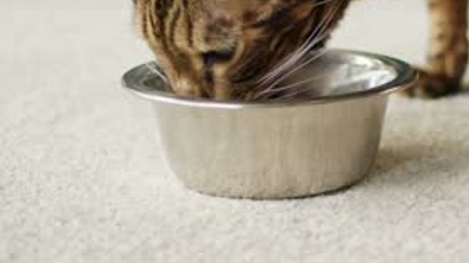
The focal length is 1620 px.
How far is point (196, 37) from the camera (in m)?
0.740
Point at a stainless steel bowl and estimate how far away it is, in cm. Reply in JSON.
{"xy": [279, 128], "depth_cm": 74.1}
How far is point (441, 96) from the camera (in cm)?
95.9
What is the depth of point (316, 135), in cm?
75.1
